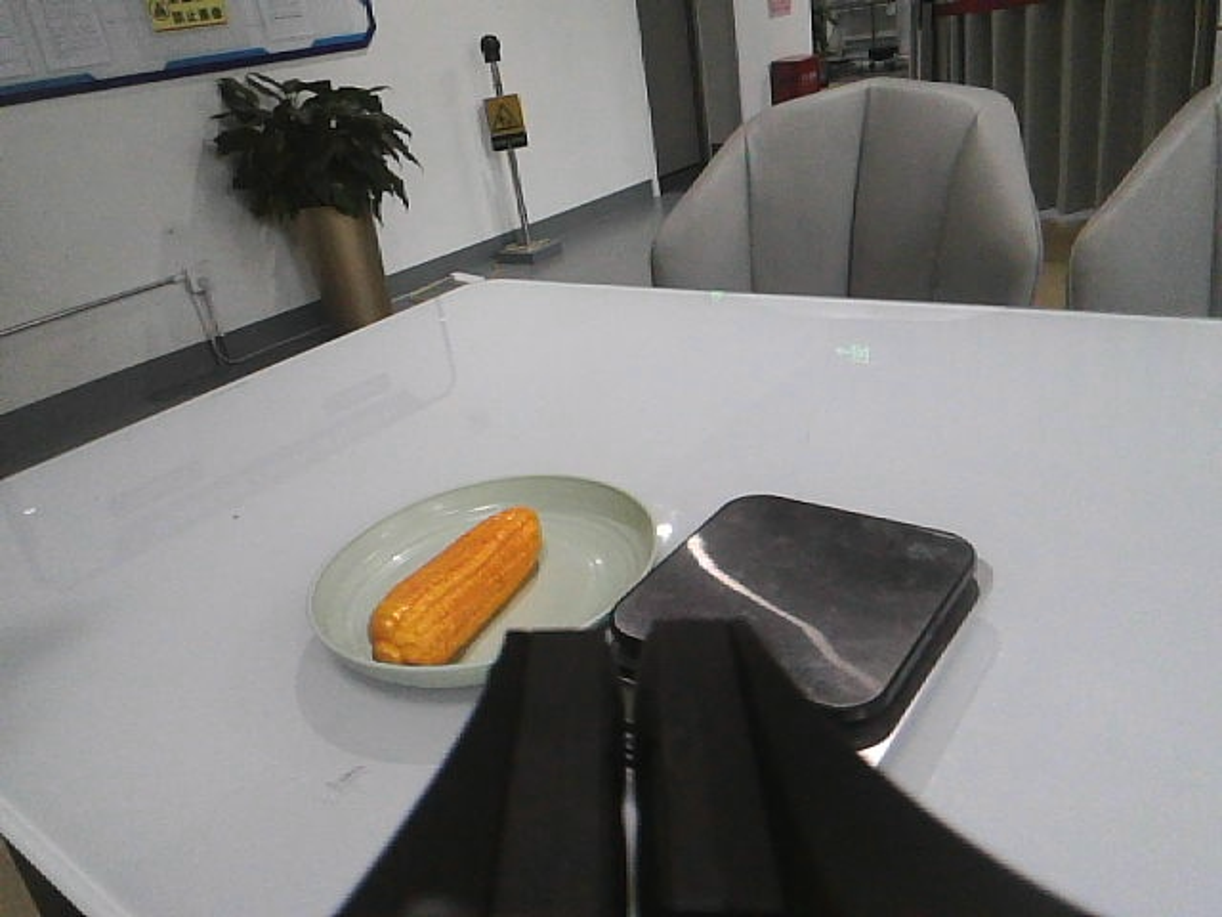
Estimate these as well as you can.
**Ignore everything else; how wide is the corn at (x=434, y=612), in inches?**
1.8 inches

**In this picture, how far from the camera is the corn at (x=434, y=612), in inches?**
18.3 inches

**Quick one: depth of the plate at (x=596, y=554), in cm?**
55.4 centimeters

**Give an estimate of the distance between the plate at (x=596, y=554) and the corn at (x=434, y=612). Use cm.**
12.0 centimeters

